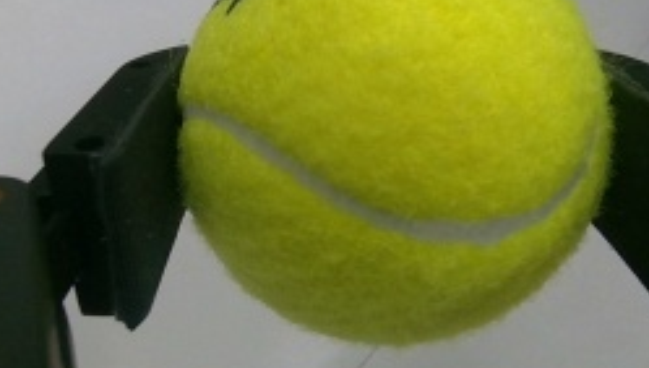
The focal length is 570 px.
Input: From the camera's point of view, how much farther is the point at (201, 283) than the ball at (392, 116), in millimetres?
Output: With the ball at (392, 116) set to zero depth, the point at (201, 283) sits at 156mm.
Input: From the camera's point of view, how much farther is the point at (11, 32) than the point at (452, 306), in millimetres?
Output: With the point at (452, 306) set to zero depth, the point at (11, 32) sits at 207mm.
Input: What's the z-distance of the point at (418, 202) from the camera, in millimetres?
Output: From the viewpoint of this photo, the point at (418, 202) is 74mm away.
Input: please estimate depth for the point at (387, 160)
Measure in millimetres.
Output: From the viewpoint of this photo, the point at (387, 160) is 73mm away.
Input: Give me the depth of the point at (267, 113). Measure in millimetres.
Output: The point at (267, 113) sits 78mm from the camera.
